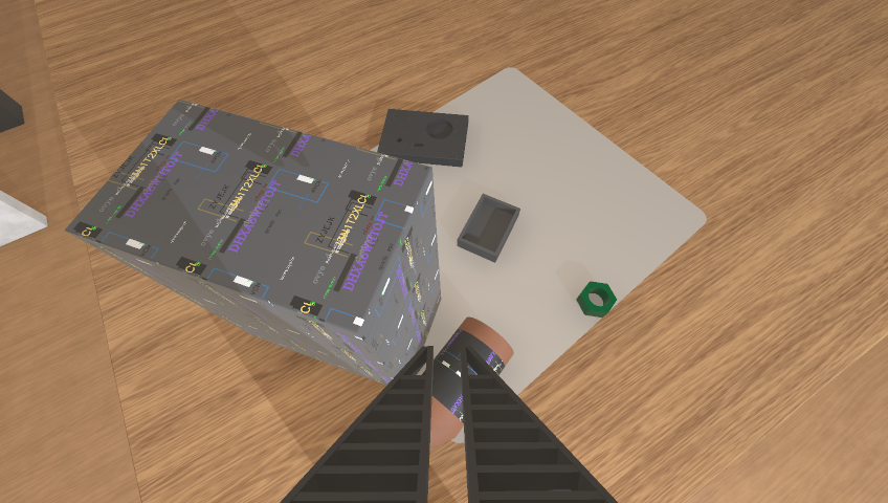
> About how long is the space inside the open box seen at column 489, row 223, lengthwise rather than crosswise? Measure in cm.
approximately 6.1 cm
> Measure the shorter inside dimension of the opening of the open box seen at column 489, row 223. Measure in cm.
approximately 4.1 cm
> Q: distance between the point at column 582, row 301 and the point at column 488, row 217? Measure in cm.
approximately 14.1 cm
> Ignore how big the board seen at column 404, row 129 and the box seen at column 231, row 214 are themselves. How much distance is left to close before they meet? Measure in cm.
approximately 15.4 cm
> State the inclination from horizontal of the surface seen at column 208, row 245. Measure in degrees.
approximately 0 degrees
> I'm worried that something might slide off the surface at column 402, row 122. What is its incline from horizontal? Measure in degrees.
approximately 0 degrees
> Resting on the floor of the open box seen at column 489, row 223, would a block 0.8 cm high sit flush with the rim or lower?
yes
